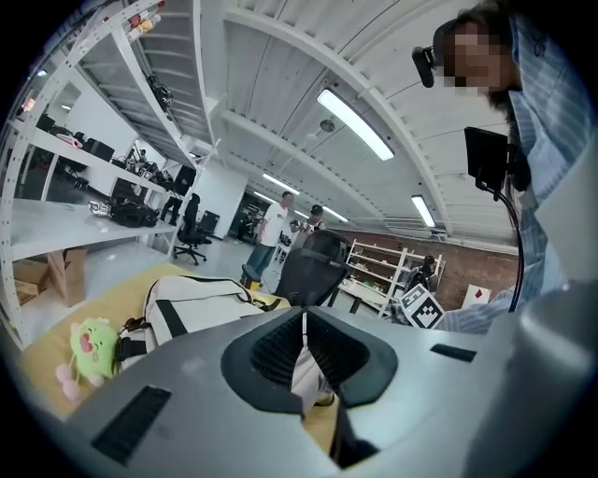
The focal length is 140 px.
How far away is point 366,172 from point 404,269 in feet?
9.016

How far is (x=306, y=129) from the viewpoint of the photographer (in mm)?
2132

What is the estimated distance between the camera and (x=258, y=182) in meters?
4.816

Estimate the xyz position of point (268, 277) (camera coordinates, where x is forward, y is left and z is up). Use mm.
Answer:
(3330, 827, -961)

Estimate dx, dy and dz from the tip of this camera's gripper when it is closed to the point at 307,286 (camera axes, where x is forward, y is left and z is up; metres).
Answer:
(0.755, -0.025, -0.248)

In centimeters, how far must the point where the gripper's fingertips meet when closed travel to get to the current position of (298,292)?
79.7

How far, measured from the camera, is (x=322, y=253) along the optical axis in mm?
819

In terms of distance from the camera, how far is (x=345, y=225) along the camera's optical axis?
5101mm

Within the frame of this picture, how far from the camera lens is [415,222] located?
335.3 centimetres

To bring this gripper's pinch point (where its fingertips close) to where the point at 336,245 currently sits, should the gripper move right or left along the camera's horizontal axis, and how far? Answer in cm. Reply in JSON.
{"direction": "right", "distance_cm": 18.9}

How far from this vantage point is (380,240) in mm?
4370

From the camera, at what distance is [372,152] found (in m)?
2.080

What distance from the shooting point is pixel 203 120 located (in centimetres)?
108.0

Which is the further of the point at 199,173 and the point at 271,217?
the point at 271,217

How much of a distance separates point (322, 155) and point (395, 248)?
3.419 meters

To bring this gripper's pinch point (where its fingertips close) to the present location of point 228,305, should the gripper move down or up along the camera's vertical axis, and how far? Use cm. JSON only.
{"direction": "down", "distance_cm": 12.9}

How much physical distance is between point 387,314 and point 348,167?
3.838 meters

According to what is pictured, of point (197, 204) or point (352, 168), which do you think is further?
point (352, 168)

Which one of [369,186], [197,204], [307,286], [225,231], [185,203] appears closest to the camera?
[307,286]

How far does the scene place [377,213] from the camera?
4.019 metres

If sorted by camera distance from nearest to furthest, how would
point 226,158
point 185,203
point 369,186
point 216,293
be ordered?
point 216,293 → point 185,203 → point 369,186 → point 226,158

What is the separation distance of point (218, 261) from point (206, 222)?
279.6 centimetres

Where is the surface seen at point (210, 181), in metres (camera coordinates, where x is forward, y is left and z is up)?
(4.519, 3.412, 2.120)

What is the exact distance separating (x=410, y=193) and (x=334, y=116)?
7.522 feet

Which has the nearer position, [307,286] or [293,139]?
[307,286]

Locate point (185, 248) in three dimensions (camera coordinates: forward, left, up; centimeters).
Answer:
(217.7, 216.1, -19.2)

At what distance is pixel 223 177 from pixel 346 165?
4395mm
